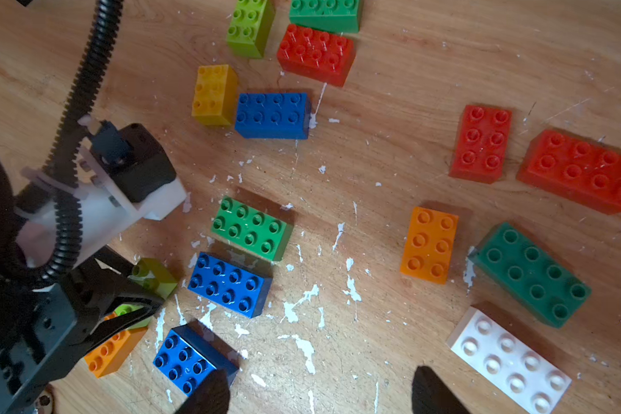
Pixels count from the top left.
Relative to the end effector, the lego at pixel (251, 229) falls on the left.
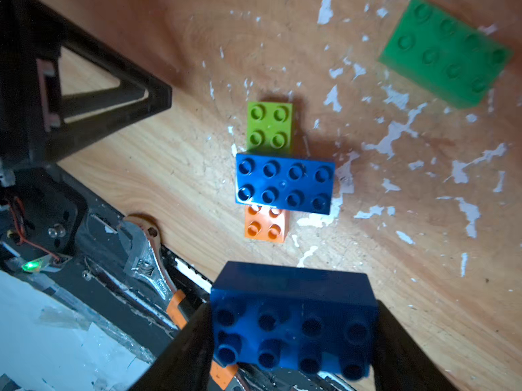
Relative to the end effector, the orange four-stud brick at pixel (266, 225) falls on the left.
